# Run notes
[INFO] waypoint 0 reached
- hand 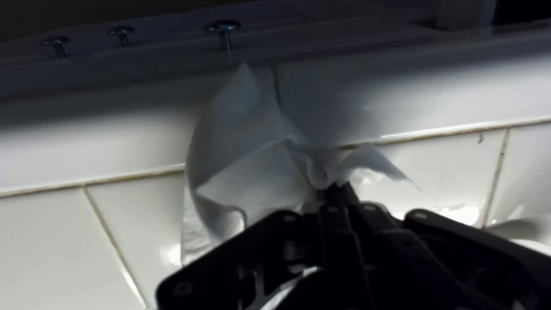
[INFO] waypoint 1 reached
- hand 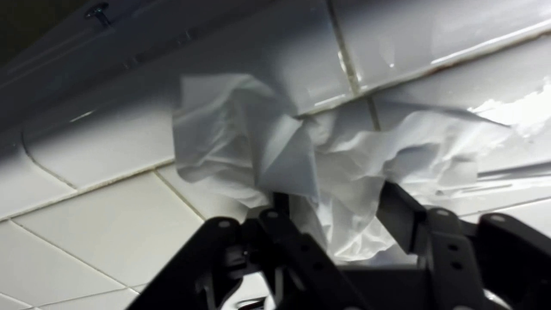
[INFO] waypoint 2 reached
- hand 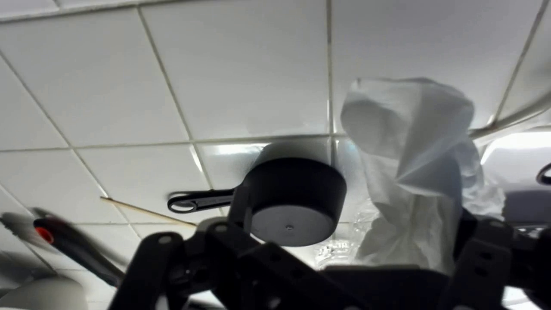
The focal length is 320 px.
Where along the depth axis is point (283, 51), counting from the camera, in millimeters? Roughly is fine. Approximately 196 mm.
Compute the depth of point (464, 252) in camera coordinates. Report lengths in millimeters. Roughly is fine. Depth: 94 mm.
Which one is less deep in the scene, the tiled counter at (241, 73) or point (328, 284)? Point (328, 284) is closer to the camera.
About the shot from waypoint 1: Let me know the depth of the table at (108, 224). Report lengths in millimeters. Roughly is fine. About 197 mm.
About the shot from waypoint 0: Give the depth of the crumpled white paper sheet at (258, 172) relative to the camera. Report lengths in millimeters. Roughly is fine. The crumpled white paper sheet at (258, 172) sits about 151 mm away.
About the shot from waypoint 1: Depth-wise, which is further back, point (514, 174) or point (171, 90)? Point (514, 174), I'd say.
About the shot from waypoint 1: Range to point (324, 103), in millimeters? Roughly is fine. About 131 mm from the camera.
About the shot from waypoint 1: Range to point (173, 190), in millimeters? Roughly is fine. Close to 174 mm.
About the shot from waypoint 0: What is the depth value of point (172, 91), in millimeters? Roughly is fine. 149 mm from the camera.
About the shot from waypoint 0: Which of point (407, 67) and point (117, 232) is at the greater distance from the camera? Point (117, 232) is more distant.
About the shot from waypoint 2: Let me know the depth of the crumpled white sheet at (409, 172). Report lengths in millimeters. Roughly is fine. The crumpled white sheet at (409, 172) sits about 135 mm away.
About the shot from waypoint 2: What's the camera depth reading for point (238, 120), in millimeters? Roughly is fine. That's 236 mm.
